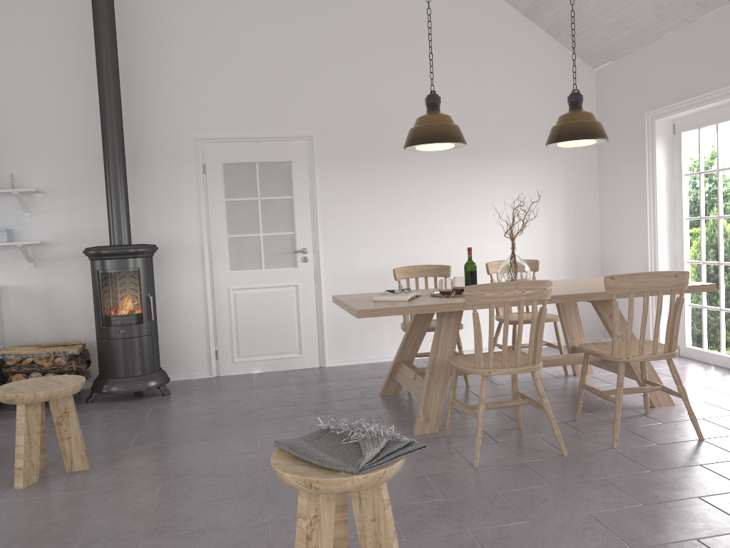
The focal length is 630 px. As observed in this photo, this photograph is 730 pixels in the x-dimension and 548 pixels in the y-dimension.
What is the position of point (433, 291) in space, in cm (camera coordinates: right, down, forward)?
(48, 12, 443)

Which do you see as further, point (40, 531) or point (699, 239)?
point (699, 239)

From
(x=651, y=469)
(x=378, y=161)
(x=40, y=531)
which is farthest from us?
(x=378, y=161)

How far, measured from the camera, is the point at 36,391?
3.21 m

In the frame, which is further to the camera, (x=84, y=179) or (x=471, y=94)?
(x=471, y=94)

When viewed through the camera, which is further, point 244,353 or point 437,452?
point 244,353

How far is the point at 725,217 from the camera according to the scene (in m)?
4.82

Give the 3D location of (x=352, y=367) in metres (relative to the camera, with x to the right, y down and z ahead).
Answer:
(-0.11, 0.83, 5.64)

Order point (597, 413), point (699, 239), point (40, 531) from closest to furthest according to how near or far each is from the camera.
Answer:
point (40, 531) → point (597, 413) → point (699, 239)

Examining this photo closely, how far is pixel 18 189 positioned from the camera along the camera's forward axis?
4916 millimetres

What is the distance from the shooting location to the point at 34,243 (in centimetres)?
496

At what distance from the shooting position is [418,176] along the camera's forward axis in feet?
19.0

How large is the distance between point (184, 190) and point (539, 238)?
3.30 m

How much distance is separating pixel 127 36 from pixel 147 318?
2364mm

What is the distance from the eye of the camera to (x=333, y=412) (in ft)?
13.8

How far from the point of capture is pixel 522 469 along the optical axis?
3041mm

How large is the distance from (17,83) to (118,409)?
2.77 m

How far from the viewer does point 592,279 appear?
4.75 meters

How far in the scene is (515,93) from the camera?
19.4 feet

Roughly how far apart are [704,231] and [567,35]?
2.17m

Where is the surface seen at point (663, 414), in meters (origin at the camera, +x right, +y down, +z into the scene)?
(1.79, 0.84, 3.80)

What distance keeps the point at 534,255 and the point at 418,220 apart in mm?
1196

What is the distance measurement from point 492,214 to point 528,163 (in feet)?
1.97
